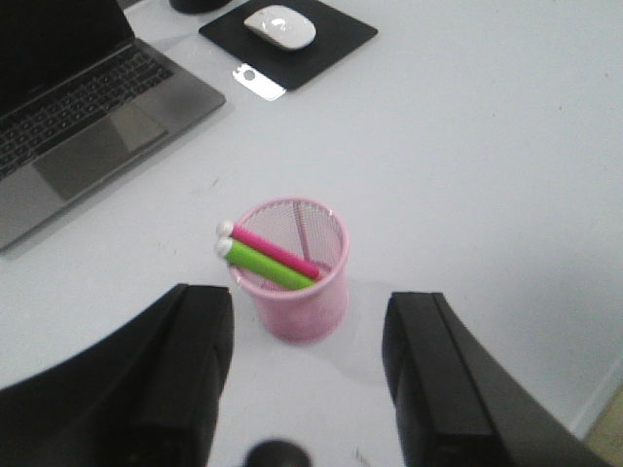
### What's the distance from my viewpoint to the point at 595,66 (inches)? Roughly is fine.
approx. 22 inches

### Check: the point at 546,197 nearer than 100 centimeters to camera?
yes

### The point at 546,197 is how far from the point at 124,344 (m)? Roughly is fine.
approx. 0.46 meters

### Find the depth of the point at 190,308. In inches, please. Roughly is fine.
approx. 4 inches

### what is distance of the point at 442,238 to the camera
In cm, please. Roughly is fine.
approx. 45 centimeters

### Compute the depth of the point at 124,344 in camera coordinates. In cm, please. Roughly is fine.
approx. 9 centimeters

